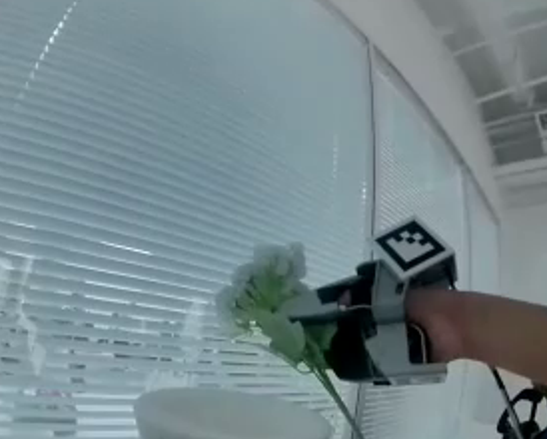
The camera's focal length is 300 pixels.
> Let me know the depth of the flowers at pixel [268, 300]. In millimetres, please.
311 mm
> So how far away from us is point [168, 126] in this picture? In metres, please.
0.584 m
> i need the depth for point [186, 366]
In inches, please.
18.8 in
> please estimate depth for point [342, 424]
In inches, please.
27.3 in
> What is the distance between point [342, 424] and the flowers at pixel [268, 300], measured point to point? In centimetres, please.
63.9 cm
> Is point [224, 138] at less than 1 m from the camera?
yes
